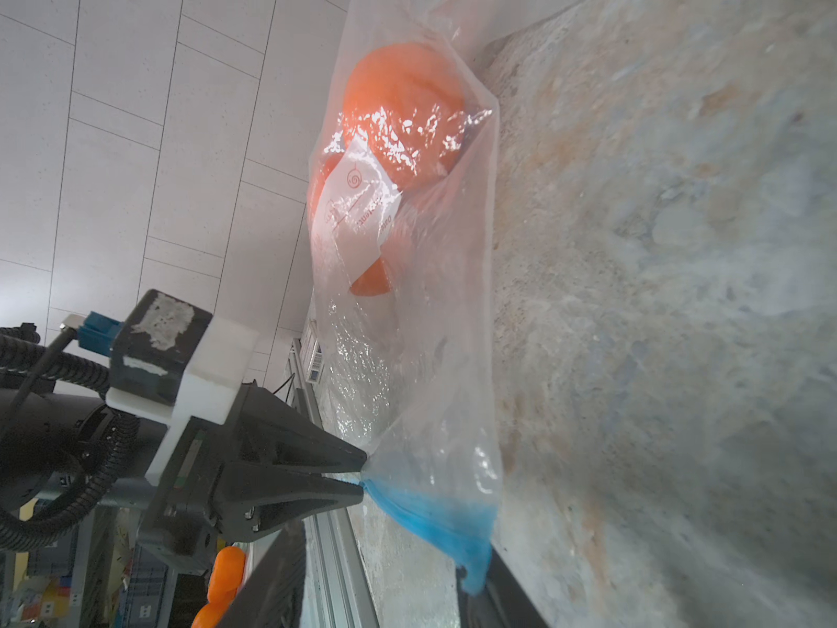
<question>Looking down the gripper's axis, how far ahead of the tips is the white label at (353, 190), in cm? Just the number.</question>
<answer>19.8</answer>
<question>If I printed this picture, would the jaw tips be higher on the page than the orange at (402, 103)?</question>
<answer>No.</answer>
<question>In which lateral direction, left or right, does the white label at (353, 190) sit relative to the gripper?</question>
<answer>left</answer>
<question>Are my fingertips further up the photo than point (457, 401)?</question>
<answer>No.</answer>
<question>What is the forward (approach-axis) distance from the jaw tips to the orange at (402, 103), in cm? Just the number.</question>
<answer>18.9</answer>
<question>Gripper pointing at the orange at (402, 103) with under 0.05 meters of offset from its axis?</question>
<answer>No.</answer>
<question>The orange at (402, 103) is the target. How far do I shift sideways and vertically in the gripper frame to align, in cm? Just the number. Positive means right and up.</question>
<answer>(1.0, 10.6)</answer>
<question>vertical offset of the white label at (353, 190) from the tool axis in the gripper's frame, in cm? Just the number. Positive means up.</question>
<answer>5.7</answer>
